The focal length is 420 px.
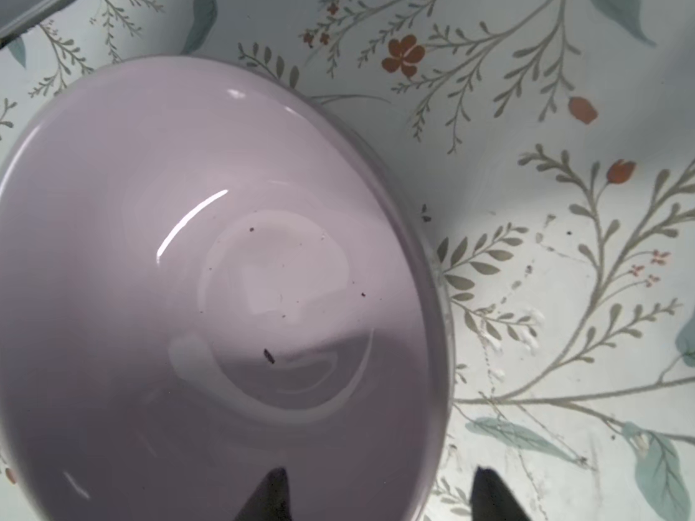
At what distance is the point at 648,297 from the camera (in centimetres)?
13.3

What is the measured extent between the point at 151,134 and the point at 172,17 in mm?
72

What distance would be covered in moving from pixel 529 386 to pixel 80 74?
0.781 ft

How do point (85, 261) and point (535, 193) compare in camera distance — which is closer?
point (535, 193)

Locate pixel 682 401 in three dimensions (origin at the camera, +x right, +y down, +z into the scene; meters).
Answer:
(0.113, 0.045, 0.132)

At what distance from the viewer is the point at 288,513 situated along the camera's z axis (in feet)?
0.259

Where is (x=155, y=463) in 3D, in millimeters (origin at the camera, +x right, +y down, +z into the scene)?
(-74, 74, 173)

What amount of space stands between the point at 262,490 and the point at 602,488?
0.419ft

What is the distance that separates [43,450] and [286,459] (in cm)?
8.5

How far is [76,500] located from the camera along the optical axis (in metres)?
0.159

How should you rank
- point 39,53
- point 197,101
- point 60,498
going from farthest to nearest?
1. point 39,53
2. point 60,498
3. point 197,101

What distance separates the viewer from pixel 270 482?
0.092 metres

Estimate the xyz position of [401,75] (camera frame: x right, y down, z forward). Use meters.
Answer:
(0.021, -0.065, 0.155)

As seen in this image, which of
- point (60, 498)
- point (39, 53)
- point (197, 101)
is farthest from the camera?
point (39, 53)

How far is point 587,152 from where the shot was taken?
13.5 centimetres

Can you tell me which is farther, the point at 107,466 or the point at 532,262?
the point at 107,466

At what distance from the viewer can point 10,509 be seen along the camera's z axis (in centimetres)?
26.6

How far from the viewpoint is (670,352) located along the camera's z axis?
13.2 centimetres

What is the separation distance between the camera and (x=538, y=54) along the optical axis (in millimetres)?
137

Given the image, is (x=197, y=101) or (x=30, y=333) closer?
(x=197, y=101)

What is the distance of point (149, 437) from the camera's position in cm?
17.7

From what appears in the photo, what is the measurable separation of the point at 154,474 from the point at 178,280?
0.074 meters
